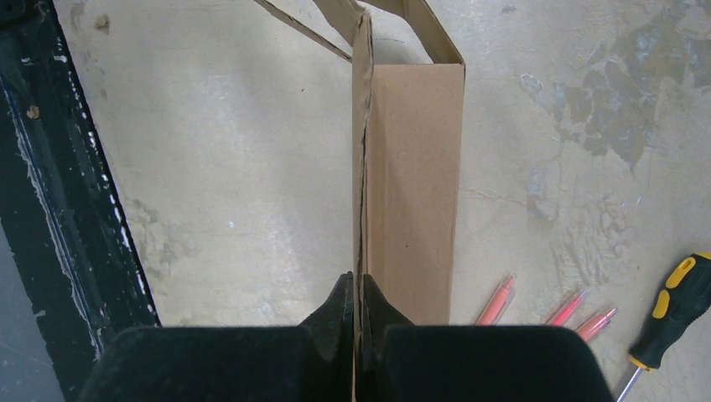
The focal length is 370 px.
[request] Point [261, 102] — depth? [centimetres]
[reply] About 31.0 cm
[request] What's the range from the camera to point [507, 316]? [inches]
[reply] About 12.2 in
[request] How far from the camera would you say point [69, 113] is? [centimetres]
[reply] About 32.2 cm
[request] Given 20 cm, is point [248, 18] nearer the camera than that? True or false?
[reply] False
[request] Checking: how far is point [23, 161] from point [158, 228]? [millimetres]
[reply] About 136 mm
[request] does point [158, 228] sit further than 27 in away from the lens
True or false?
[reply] False
